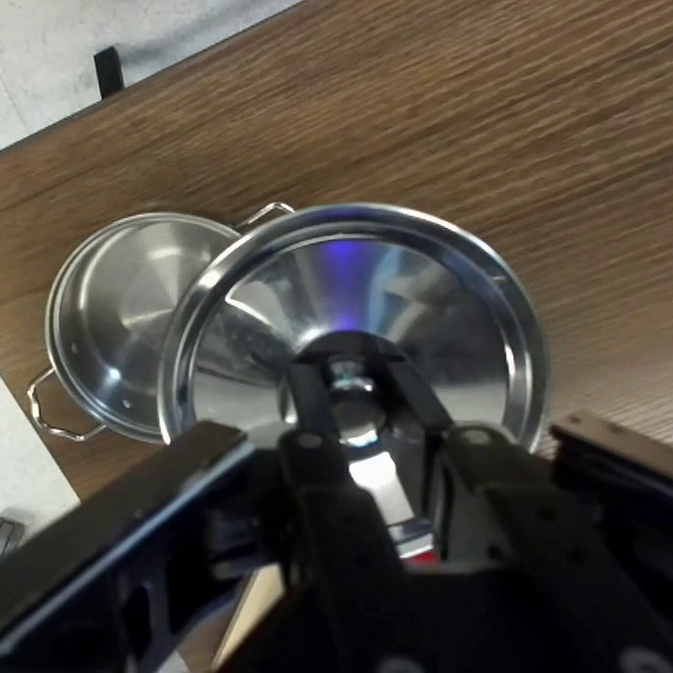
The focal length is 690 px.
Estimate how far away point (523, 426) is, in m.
0.182
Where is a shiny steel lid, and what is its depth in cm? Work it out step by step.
Position in the image: (351, 267)
Endpoints: (171, 320), (541, 327)
Size in pixels = √((541 − 171)² + (327 − 320)²) = 370 px
Real size ≈ 9.4 cm
Distance = focal length × real size ÷ size in pixels = 690 × 9.4 ÷ 370 = 17.5 cm
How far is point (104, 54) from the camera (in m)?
0.913
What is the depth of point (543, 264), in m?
0.289
